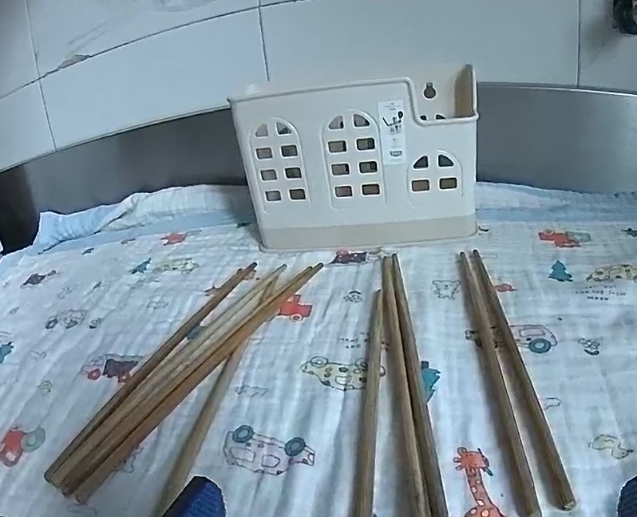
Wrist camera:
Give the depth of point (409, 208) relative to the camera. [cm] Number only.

39.4

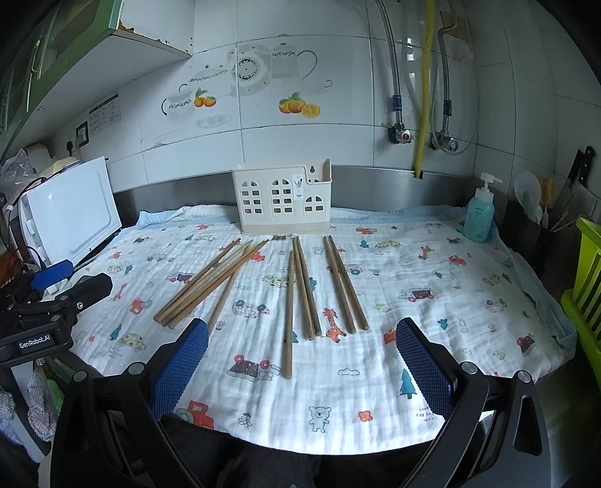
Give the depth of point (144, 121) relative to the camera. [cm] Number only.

47.6

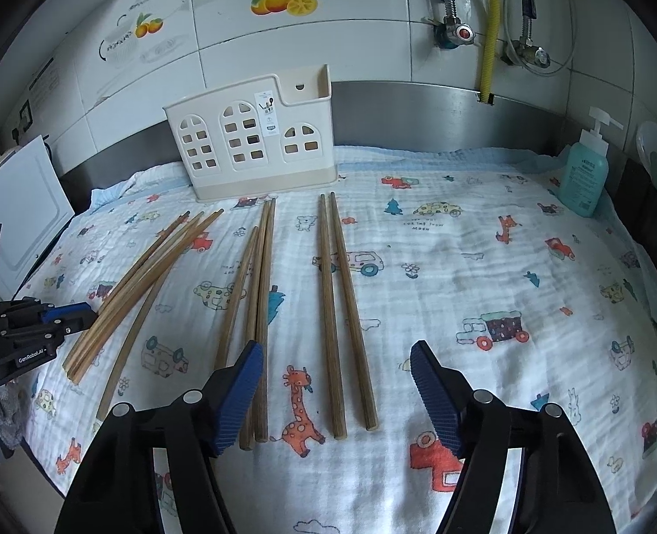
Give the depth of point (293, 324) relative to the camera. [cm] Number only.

17.2

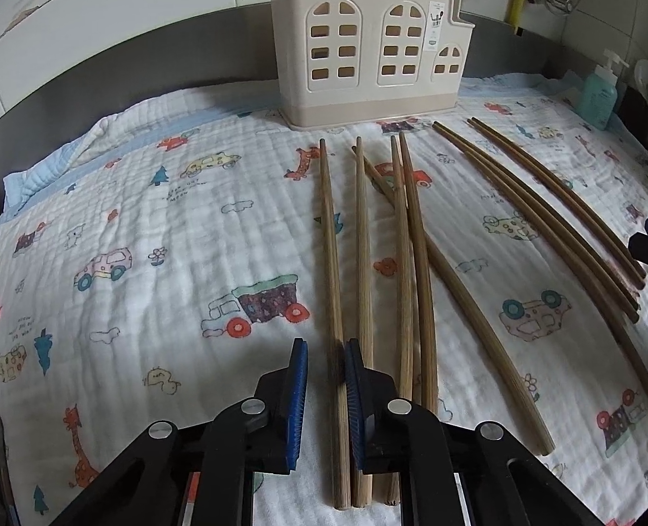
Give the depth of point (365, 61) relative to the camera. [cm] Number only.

21.1

